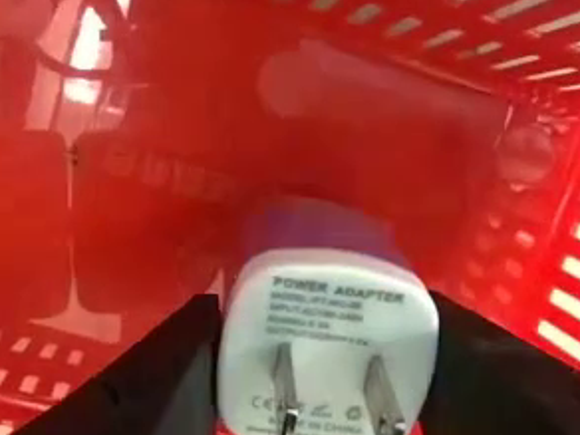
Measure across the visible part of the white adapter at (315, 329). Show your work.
Actual size ≈ 3.0 cm
Opposite edges: (226, 307), (434, 359)
Size in pixels = √((434 − 226)² + (359 − 307)²) = 214 px
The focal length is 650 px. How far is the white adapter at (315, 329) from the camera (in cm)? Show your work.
Depth = focal length × actual size / size in pixels = 650 × 3.0 / 214 = 9.1 cm
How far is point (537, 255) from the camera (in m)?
0.138
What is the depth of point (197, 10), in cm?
11.7
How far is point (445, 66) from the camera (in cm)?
12.4
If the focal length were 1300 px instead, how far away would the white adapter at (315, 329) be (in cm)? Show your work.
Depth = focal length × actual size / size in pixels = 1300 × 3.0 / 214 = 18.2 cm
